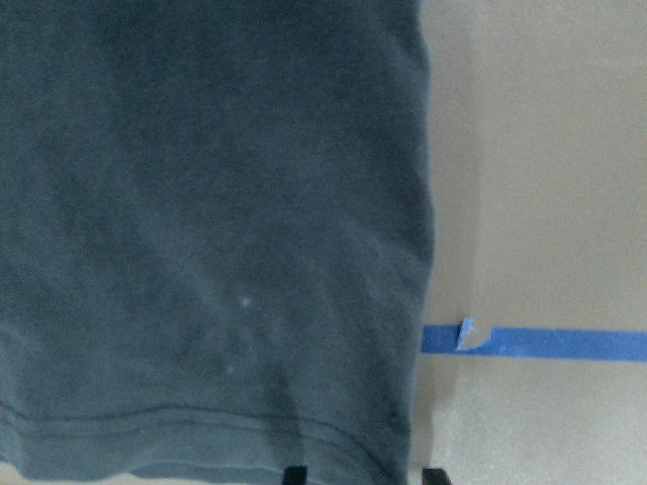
Operator: Give me the depth of point (212, 142). I need it in cm.
Robot: 13.3 centimeters
Operator: Judge whether point (610, 400) lies more than 19 centimeters away from the camera. (Y/N)
Robot: N
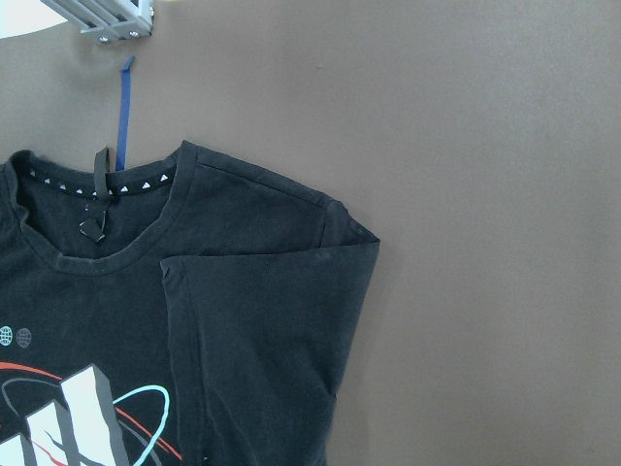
Operator: Give me the depth of point (603, 305). I need it in cm.
Robot: 28.1 centimeters
Operator: Judge whether point (422, 410) lies more than 68 centimeters away from the camera. (Y/N)
Robot: N
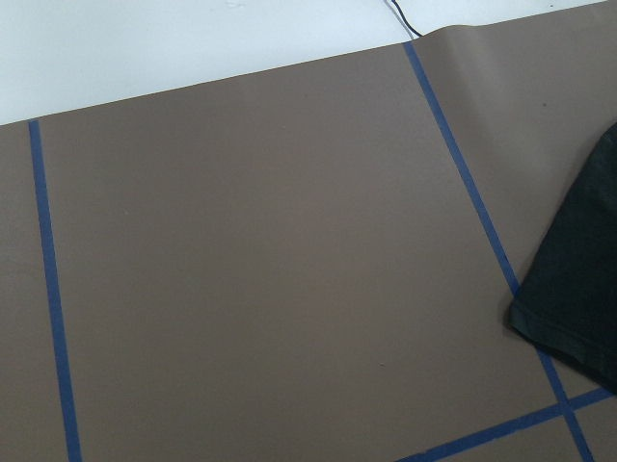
Operator: Give me the depth of point (419, 400). I need it in cm.
Robot: 38.0 centimeters
Operator: Judge whether point (303, 422) lies more than 20 centimeters away from the camera. (Y/N)
Robot: Y
